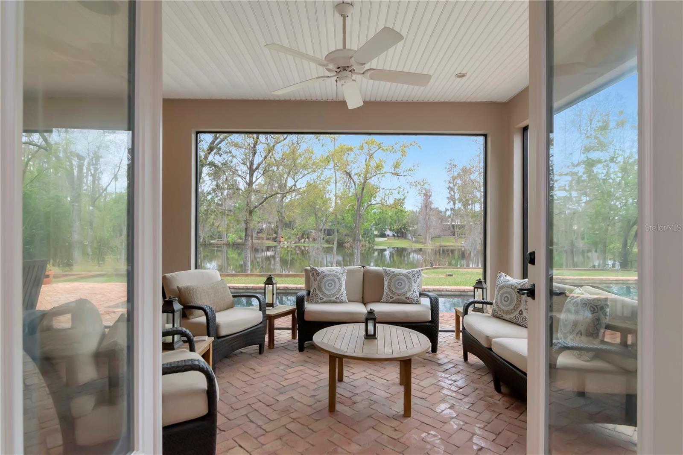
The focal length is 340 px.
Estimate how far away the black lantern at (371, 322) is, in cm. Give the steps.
Edge pixels: (370, 308), (370, 339)
Actual span ≈ 24.4 cm
Span in pixels = 339 - 308 = 31 px
Depth = focal length × actual span / span in pixels = 340 × 24.4 / 31 = 267.6 cm
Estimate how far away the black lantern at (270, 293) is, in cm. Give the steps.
Edge pixels: (270, 274), (269, 307)
Actual span ≈ 40.6 cm
Span in pixels = √((270 - 269)² + (307 - 274)²) = 33 px
Depth = focal length × actual span / span in pixels = 340 × 40.6 / 33 = 418.3 cm
